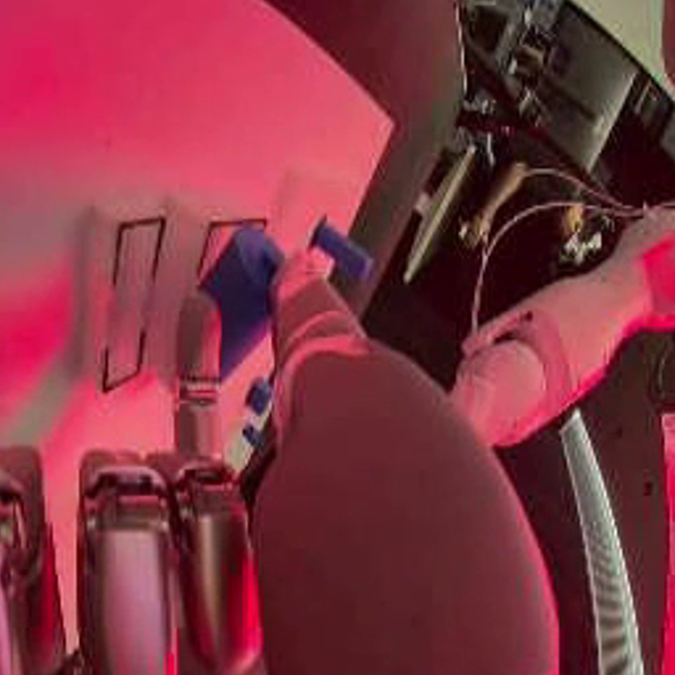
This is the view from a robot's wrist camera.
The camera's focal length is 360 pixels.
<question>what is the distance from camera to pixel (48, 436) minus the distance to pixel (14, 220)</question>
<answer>3.7cm</answer>
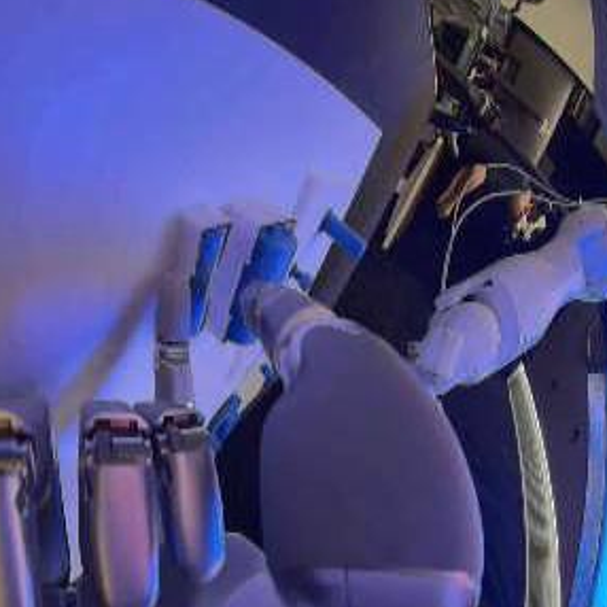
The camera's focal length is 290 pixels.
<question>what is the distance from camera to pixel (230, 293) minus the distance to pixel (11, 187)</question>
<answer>10.0cm</answer>
